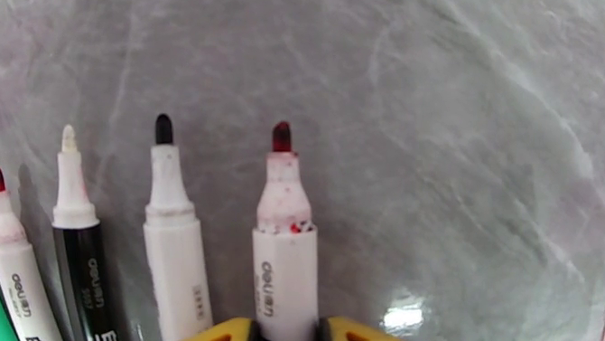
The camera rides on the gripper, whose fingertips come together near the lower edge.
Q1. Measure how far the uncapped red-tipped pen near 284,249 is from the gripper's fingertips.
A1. roughly 27 millimeters

